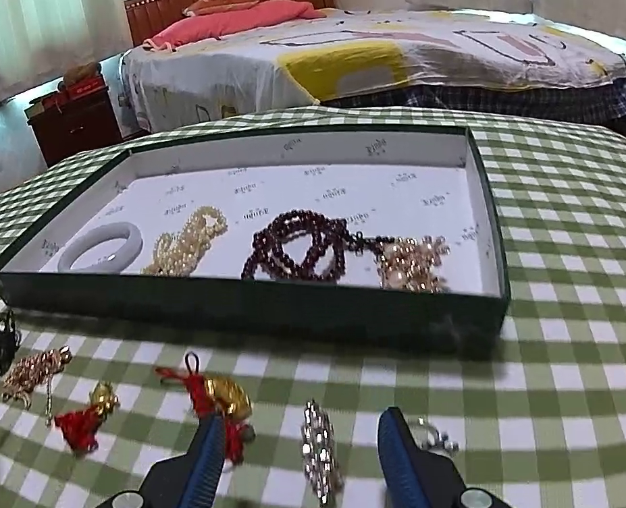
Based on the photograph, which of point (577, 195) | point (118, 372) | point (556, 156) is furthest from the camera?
point (556, 156)

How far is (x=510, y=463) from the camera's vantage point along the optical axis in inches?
4.93

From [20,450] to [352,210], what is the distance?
0.821 feet

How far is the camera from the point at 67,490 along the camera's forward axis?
0.132 m

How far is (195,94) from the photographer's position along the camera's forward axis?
914mm

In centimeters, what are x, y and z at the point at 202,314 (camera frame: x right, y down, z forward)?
(-5.4, 2.9, 19.6)

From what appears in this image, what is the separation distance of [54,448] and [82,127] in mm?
2202

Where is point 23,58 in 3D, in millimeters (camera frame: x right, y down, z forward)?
(-1596, -1206, 1741)

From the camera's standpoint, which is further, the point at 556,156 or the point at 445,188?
the point at 556,156

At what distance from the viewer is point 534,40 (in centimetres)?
98.3

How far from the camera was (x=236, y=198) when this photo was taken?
1.069ft

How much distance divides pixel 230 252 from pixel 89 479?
16.1 cm

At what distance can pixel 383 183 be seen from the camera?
1.030ft

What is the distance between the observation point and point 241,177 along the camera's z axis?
359 mm

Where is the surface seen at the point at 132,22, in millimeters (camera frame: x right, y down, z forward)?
(-1040, -1436, 2029)

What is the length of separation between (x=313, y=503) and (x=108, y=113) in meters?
2.281

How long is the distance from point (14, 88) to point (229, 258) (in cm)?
242.8

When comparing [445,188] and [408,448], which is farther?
[445,188]

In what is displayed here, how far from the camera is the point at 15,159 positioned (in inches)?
80.08

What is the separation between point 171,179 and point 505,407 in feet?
1.149

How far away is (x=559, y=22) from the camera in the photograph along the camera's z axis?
128.2 centimetres

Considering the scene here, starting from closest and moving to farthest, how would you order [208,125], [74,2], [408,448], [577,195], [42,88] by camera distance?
[408,448], [577,195], [208,125], [74,2], [42,88]

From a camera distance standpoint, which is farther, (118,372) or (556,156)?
(556,156)
